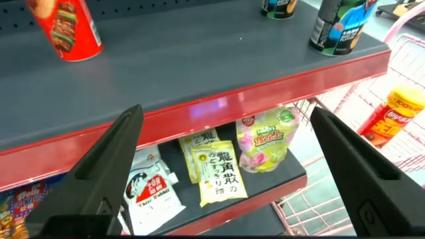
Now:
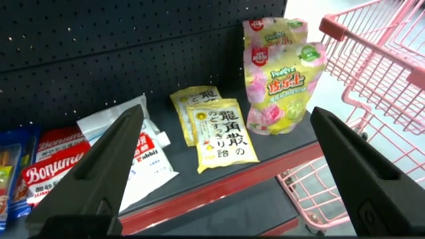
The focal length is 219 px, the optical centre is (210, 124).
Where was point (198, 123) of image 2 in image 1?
[200, 164]
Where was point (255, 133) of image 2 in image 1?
[246, 171]
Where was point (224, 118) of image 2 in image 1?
[221, 159]
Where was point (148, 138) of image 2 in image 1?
[161, 179]
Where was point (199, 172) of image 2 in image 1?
[201, 206]
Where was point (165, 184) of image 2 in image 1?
[175, 216]
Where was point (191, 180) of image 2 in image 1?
[195, 213]
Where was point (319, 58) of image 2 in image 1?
[294, 119]
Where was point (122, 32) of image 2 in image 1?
hidden
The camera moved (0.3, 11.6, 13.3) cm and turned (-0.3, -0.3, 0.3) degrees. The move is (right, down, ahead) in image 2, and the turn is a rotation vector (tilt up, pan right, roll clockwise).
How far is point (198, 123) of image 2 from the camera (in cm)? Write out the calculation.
In image 1: (200, 164)
Lens distortion: small
Corrected for the turn = (200, 164) rotated by (0.3, 0.3, -0.3) degrees = (201, 163)
Parallax in y = 163 - 123 = 40 px
Pixels from centre = 163 - 124 = 39 px
Depth = (focal length × move down - pixels from centre × move ahead) / parallax = (219 × 11.6 - 39 × 13.3) / 40 = (2540.4 - 518.7) / 40 = 2021.7 / 40 = 50.5 cm
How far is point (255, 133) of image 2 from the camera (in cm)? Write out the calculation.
In image 1: (246, 171)
Lens distortion: small
Corrected for the turn = (246, 171) rotated by (0.3, 0.3, -0.3) degrees = (247, 170)
Parallax in y = 170 - 133 = 37 px
Pixels from centre = 170 - 124 = 46 px
Depth = (focal length × move down - pixels from centre × move ahead) / parallax = (219 × 11.6 - 46 × 13.3) / 37 = (2540.4 - 611.8) / 37 = 1928.6 / 37 = 52.1 cm
